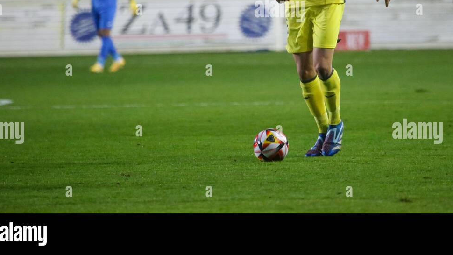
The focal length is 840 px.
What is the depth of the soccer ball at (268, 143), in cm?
700.8
